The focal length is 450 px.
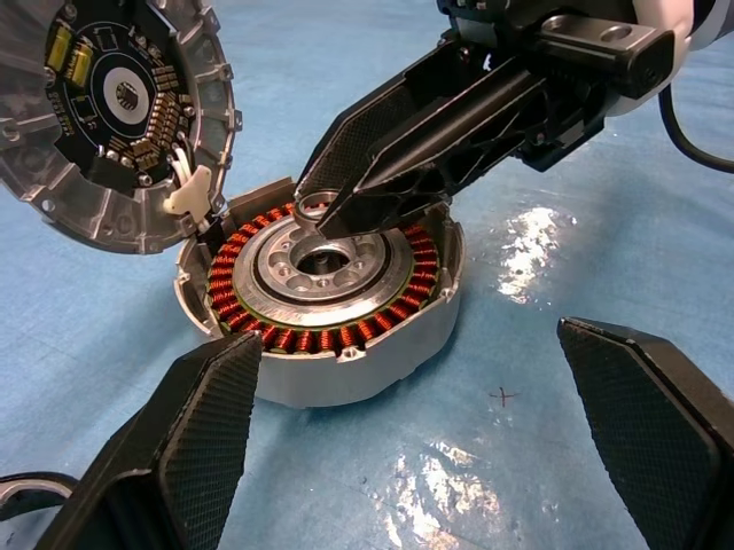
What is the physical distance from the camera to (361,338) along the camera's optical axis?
0.432ft

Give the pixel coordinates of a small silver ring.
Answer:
(309, 213)

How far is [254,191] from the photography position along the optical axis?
17.5 cm

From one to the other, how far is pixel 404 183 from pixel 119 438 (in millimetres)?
88

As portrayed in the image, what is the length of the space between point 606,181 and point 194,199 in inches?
7.81

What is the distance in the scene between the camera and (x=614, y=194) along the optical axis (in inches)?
8.69

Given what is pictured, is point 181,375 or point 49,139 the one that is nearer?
point 181,375

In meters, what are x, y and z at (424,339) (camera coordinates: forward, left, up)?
(0.139, -0.018, -0.017)

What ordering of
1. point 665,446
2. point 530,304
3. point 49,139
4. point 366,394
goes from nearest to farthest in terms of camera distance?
point 665,446
point 49,139
point 366,394
point 530,304

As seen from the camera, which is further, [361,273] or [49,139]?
[361,273]

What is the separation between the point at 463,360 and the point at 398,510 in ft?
0.177

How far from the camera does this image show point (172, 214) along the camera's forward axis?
0.474 ft

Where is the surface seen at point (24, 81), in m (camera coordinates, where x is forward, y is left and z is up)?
(0.099, 0.077, 0.046)

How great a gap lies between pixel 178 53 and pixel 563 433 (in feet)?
0.564

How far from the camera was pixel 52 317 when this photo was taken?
175mm

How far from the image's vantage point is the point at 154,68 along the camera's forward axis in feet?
0.446

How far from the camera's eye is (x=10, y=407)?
0.148 meters

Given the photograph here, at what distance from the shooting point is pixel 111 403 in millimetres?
148
